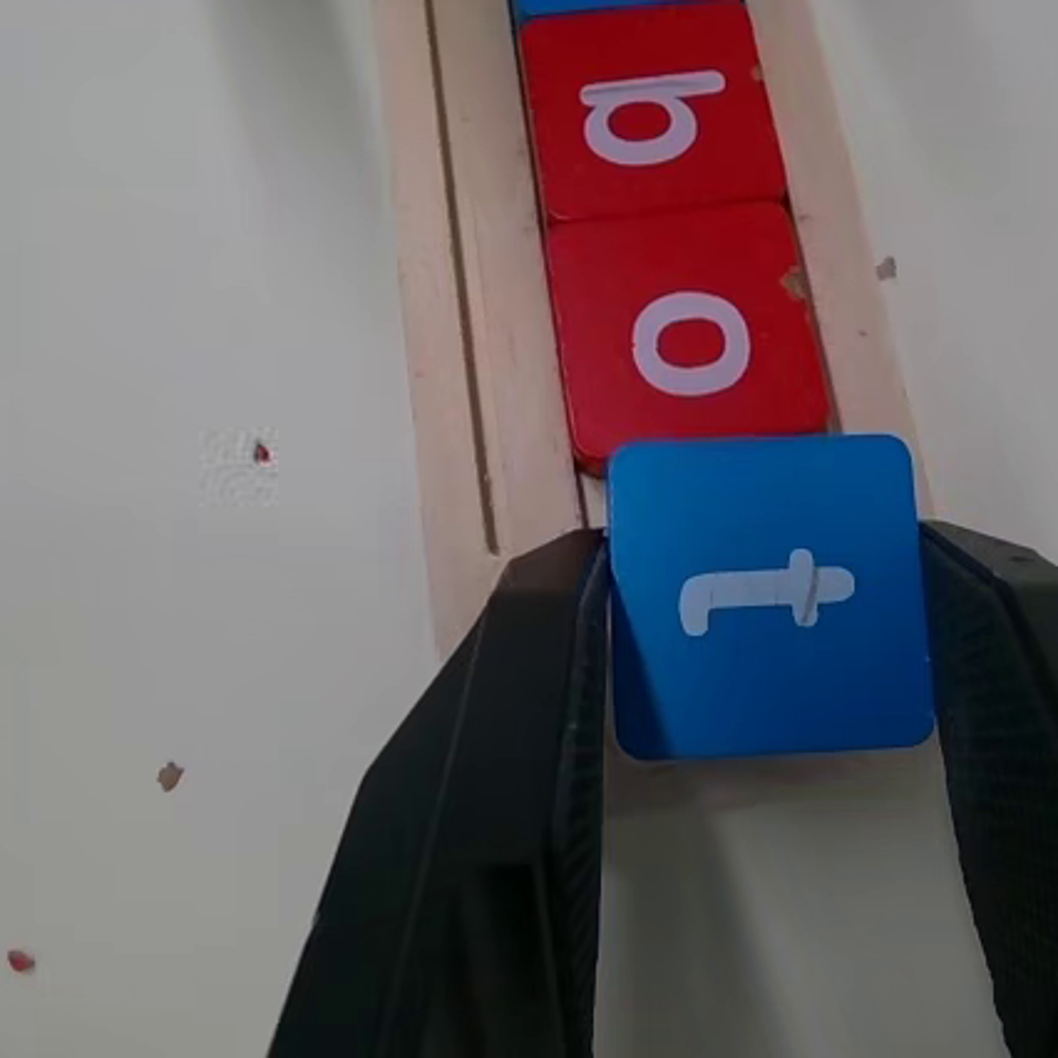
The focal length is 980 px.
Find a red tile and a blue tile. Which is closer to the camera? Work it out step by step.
Red tile: at (644, 95), depth ≈ 11.2 cm
Blue tile: at (766, 567), depth ≈ 9.0 cm
Compare the depths: 9.0 < 11.2
Answer: blue tile
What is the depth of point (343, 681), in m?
0.109
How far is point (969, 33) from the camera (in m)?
0.137
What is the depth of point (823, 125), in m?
0.127
